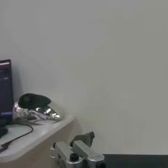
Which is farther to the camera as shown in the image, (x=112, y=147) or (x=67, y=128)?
(x=67, y=128)

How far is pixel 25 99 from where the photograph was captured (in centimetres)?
78.5

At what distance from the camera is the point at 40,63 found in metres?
0.852

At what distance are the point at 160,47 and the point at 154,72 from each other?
3.76 inches

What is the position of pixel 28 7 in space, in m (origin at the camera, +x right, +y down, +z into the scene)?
(-0.219, -0.311, 0.854)

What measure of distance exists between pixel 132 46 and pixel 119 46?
0.161 feet

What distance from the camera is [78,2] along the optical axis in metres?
0.769

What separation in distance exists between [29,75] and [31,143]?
0.380 metres

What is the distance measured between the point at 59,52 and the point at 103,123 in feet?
1.107

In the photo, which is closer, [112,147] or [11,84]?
[112,147]

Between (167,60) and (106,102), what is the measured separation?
0.281 meters

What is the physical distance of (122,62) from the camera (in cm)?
71.9

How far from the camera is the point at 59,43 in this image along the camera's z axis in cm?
81.3

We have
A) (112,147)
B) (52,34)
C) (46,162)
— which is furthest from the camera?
(46,162)

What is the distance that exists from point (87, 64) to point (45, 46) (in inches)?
7.69

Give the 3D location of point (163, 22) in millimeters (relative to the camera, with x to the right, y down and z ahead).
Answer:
(283, -221, 652)

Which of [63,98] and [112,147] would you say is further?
[63,98]

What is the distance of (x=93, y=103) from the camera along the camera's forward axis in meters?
0.775

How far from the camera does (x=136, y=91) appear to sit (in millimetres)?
705

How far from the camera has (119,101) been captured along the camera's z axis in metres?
0.734

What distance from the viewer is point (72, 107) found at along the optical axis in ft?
2.659

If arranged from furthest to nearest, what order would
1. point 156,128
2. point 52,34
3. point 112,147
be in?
point 52,34, point 112,147, point 156,128

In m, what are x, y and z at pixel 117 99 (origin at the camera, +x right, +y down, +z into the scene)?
(0.130, 0.059, 0.737)
